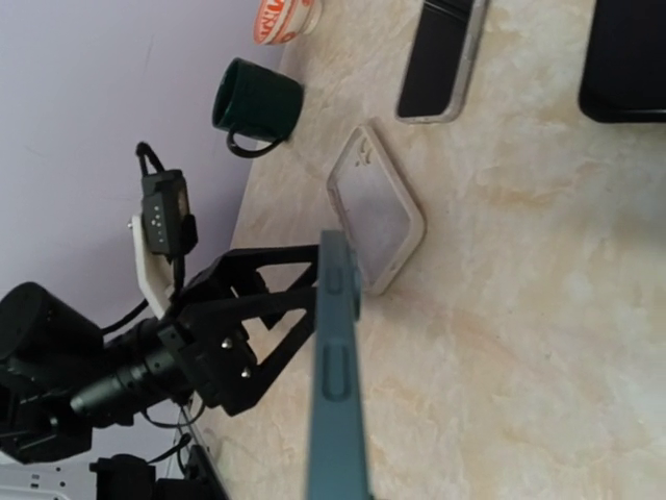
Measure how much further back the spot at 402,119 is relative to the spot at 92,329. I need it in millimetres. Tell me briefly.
74 mm behind.
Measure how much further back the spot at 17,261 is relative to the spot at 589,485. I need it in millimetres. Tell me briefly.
449 mm behind.
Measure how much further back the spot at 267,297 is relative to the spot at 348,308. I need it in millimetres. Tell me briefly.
189 mm behind.
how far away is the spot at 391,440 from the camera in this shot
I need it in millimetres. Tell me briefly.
Roughly 349 mm from the viewpoint.
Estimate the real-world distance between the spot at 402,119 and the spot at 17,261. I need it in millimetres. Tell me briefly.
Best guess: 562 mm.
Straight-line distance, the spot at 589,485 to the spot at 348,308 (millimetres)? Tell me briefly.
Close to 186 mm.
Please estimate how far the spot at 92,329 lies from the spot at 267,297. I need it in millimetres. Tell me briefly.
130 mm
